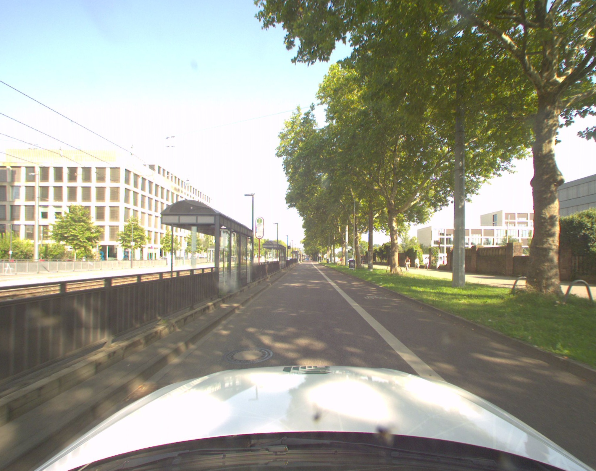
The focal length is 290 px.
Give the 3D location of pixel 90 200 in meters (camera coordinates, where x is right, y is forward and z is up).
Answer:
(-39.72, 56.43, 6.45)

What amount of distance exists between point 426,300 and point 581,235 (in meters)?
13.8

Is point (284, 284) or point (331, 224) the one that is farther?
point (331, 224)

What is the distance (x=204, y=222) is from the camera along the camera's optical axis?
8964 mm

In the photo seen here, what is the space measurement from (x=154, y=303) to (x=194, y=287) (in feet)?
5.88

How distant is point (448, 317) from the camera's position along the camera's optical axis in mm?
6776

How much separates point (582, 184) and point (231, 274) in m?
69.3

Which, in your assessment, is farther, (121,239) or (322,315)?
(121,239)

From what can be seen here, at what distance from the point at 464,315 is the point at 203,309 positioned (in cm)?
623

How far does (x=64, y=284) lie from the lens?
15886 mm

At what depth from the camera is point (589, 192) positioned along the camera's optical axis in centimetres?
5052

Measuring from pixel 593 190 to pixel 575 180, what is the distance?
167 inches

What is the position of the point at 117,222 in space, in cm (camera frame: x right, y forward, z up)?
(-3463, 5596, 238)

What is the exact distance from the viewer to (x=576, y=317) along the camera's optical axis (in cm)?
613

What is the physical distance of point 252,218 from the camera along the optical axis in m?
15.6

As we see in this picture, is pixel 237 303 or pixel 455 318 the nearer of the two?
pixel 455 318

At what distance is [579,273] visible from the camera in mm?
15833

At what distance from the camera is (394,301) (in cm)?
956

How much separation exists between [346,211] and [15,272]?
3123cm

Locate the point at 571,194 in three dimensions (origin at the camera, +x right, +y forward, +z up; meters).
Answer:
(51.73, 54.00, 7.52)

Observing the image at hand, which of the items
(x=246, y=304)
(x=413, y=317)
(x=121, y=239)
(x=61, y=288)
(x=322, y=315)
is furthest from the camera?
(x=121, y=239)

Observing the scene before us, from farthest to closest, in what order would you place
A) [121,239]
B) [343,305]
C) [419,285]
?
[121,239], [419,285], [343,305]

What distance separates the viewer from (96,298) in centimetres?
775
